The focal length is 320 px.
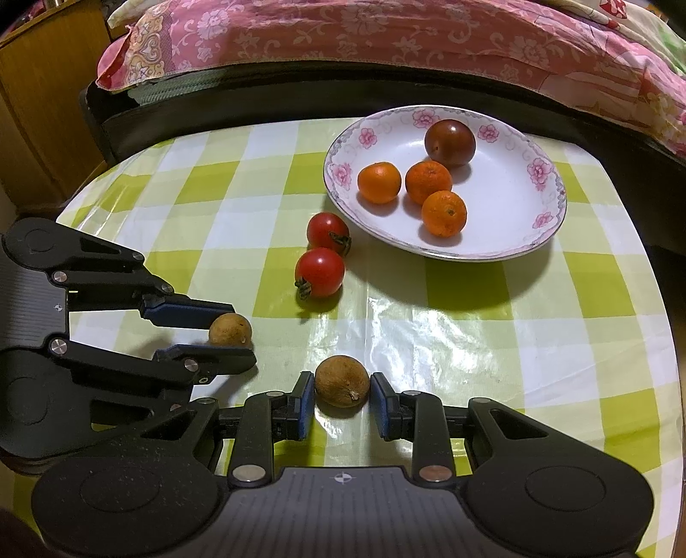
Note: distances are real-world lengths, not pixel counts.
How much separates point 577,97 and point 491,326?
0.909 feet

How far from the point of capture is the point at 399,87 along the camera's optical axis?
26.1 centimetres

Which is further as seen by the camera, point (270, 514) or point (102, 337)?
point (102, 337)

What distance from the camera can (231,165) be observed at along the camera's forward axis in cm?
28.4

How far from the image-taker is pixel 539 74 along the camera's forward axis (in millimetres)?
211

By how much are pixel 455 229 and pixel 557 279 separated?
0.086m

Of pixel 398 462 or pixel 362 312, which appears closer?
pixel 398 462

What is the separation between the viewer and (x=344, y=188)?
22.2cm

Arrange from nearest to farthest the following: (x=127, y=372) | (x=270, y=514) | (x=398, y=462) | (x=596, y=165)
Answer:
(x=270, y=514), (x=127, y=372), (x=398, y=462), (x=596, y=165)

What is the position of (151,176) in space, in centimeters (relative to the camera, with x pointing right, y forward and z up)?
(-21.9, 29.2, 14.4)

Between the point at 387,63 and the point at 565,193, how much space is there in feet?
0.678

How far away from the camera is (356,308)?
0.198 meters

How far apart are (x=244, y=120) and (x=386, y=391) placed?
34.0 cm

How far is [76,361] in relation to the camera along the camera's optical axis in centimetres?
8.4

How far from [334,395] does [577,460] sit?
11.0 cm

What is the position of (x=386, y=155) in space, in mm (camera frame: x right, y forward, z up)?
(36, 254, 128)

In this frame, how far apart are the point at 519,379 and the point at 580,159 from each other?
0.258m

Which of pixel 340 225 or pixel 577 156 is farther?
pixel 577 156

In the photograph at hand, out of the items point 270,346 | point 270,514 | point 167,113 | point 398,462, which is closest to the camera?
point 270,514

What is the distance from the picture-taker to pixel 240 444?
0.221 feet

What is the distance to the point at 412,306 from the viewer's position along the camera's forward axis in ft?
0.637

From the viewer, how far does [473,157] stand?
245 mm

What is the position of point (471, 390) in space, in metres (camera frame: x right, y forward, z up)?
(0.071, 0.164, -0.049)
